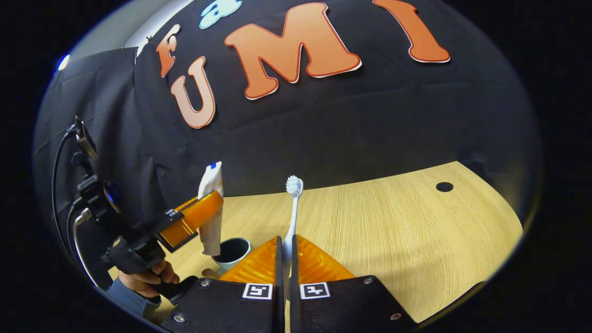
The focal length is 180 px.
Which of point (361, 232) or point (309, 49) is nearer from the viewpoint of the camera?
point (361, 232)

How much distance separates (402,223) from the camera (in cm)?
27.5

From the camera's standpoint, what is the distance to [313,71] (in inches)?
16.26

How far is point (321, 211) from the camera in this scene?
0.420 metres

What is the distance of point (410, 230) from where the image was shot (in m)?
0.249

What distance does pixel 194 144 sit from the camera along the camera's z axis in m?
0.690

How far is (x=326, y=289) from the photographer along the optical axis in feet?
0.205

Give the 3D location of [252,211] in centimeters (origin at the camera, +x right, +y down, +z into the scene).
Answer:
(-13.9, 16.4, 52.9)

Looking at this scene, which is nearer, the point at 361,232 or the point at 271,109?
the point at 361,232

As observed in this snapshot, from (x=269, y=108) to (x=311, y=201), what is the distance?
13.70 inches

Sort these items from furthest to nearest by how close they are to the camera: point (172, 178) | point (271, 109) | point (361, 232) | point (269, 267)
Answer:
point (172, 178) → point (271, 109) → point (361, 232) → point (269, 267)

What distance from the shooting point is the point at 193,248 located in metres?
0.366

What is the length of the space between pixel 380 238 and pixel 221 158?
2.108 feet

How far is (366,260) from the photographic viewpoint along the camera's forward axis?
22.8 centimetres

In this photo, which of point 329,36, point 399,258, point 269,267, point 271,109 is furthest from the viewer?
point 271,109

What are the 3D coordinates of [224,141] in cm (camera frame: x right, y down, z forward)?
(-27.6, -11.1, 62.1)

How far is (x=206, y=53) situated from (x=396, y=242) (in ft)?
2.884

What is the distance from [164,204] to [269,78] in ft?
3.459

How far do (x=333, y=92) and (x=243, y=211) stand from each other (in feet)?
1.655

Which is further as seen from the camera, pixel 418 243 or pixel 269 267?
pixel 418 243

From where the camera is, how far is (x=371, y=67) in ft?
1.156

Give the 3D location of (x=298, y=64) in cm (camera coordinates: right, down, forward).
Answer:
(1.2, -33.4, 41.4)

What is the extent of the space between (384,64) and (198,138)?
0.764 meters
